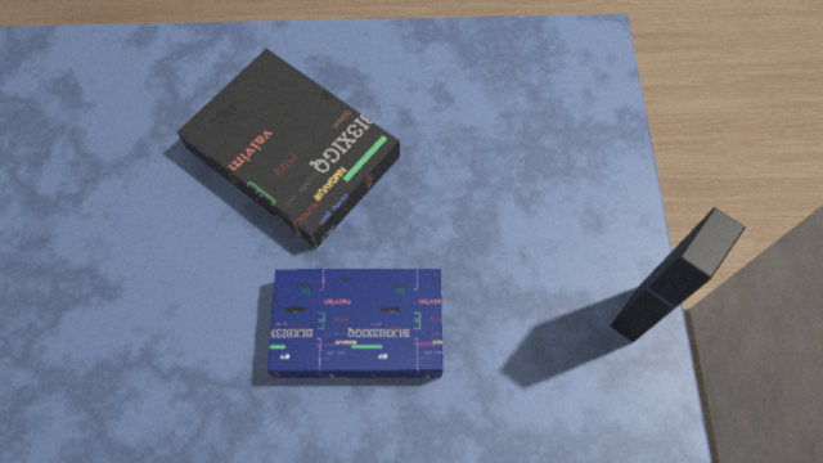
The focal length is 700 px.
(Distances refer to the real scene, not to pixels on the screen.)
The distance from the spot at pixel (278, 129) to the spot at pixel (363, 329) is 13.2 centimeters.
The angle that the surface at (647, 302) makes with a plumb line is 0°.
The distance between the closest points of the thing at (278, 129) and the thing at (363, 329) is 1.9 centimeters.
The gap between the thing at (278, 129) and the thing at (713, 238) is 15.8 centimeters.
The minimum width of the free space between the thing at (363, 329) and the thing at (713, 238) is 9.4 centimeters.
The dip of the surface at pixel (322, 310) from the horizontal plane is 0°.
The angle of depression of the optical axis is 67°.
